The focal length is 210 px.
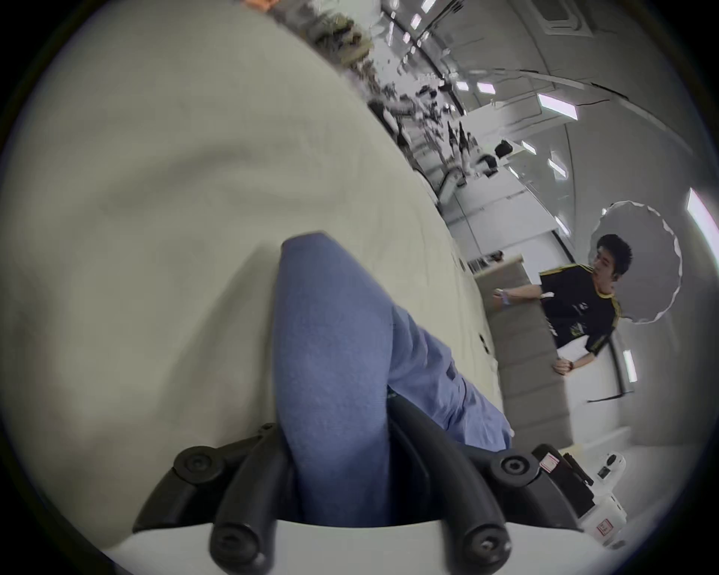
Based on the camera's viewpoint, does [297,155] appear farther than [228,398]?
Yes

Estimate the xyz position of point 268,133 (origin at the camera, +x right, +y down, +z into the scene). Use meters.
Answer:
(-0.080, -0.136, 0.142)

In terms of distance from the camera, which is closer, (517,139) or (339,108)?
(339,108)

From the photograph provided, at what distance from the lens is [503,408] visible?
0.76 m

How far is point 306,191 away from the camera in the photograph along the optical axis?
0.16m

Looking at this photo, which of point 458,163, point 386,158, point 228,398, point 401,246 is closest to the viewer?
point 228,398

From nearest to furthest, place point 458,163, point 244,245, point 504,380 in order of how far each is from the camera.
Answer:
point 244,245, point 504,380, point 458,163

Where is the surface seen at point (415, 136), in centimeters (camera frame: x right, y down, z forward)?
(127.2, -350.5, 399.0)

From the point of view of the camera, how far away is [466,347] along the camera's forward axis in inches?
17.67

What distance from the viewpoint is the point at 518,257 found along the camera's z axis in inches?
44.88

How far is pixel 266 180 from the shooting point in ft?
0.42

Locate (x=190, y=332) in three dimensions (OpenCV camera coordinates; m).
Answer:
(-0.071, 0.019, 0.070)

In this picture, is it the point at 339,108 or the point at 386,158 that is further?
the point at 386,158

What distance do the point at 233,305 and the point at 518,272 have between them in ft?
4.76

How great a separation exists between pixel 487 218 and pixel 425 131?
2286 millimetres

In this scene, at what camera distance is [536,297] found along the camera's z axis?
92.8cm

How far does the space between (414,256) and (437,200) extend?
245.8cm

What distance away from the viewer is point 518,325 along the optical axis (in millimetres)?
932

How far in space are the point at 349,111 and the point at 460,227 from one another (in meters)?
3.31

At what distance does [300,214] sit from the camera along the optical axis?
0.484 feet

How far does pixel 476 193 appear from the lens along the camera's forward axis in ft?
10.73

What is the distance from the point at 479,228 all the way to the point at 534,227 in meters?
0.87
